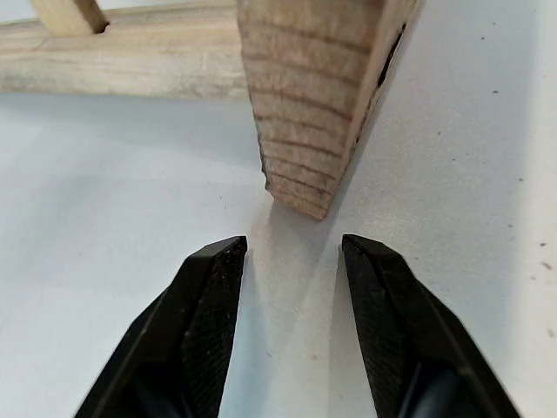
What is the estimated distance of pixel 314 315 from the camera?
0.10 metres

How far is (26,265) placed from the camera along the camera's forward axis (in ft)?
0.39

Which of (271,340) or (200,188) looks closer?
(271,340)

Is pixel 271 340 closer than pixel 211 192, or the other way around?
pixel 271 340

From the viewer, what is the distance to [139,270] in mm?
111

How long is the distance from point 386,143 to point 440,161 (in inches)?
0.94

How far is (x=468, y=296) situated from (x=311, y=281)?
0.178 ft

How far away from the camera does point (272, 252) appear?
10.7cm

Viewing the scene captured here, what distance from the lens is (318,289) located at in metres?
0.10

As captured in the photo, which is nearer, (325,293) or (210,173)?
(325,293)

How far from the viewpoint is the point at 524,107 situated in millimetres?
120

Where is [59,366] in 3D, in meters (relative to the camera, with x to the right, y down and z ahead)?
(-0.087, 0.054, 0.100)

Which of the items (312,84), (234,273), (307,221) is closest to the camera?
(312,84)

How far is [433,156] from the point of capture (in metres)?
0.12

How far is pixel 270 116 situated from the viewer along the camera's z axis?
0.234ft

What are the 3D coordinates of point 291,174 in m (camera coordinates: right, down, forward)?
(0.002, -0.018, 0.090)

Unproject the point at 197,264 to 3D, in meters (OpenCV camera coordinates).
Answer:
(-0.024, 0.010, 0.072)

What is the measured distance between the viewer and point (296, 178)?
91 mm

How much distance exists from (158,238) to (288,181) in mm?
64

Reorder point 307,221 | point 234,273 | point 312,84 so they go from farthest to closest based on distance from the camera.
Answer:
point 307,221, point 234,273, point 312,84

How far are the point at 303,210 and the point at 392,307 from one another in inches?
2.25

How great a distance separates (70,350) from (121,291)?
27 millimetres

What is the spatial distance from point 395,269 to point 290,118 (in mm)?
48
